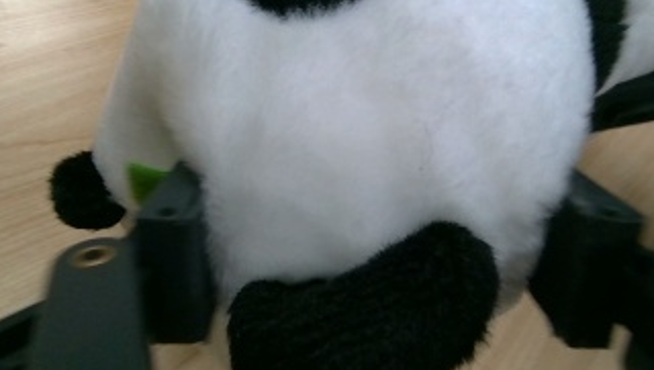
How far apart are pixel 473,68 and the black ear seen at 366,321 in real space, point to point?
4.6 centimeters.
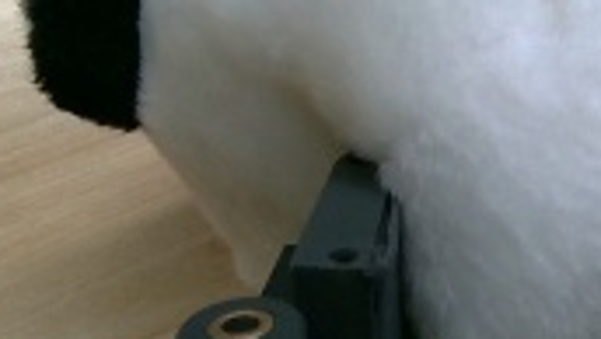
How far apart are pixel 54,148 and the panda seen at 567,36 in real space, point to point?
14.3 centimeters.
